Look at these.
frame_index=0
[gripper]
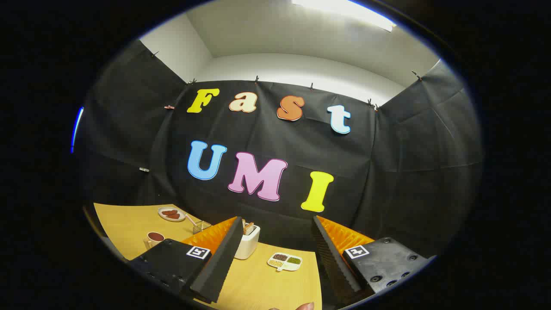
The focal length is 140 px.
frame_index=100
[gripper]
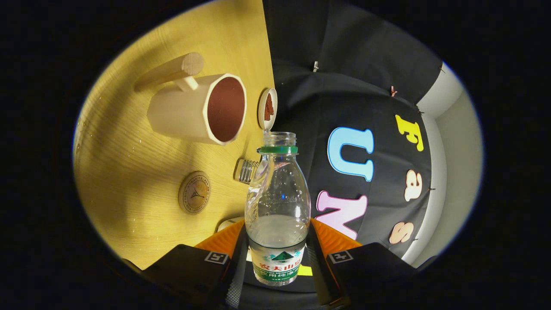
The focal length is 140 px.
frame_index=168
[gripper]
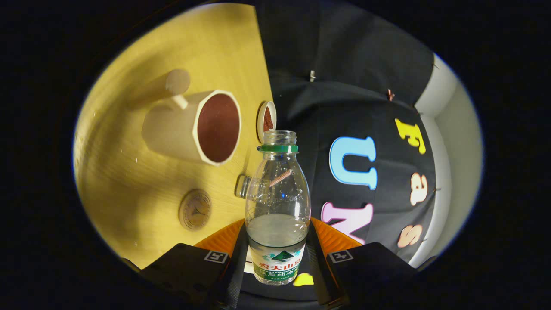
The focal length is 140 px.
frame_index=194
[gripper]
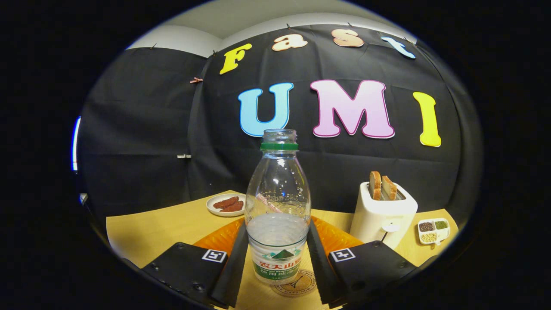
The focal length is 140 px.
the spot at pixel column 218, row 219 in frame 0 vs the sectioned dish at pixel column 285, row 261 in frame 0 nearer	The sectioned dish at pixel column 285, row 261 in frame 0
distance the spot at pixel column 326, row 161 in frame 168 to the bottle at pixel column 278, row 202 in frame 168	642 millimeters
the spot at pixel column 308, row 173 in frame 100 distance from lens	672 millimeters
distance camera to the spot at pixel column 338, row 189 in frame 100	642 millimeters
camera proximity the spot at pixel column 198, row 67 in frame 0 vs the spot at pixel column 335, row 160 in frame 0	The spot at pixel column 335, row 160 in frame 0
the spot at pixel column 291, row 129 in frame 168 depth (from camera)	805 millimeters
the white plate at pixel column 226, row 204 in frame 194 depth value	522 millimeters
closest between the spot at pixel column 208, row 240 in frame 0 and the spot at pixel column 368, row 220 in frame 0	The spot at pixel column 208, row 240 in frame 0
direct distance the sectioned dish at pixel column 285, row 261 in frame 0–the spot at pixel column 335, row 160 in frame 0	764 millimeters
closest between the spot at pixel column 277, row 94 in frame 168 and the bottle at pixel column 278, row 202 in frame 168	The bottle at pixel column 278, row 202 in frame 168
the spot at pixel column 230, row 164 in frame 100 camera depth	392 millimeters
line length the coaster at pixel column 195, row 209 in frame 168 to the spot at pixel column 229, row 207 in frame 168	156 millimeters
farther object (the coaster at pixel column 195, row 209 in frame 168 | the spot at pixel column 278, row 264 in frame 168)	The coaster at pixel column 195, row 209 in frame 168
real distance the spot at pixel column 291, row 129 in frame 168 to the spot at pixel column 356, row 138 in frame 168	396 millimeters
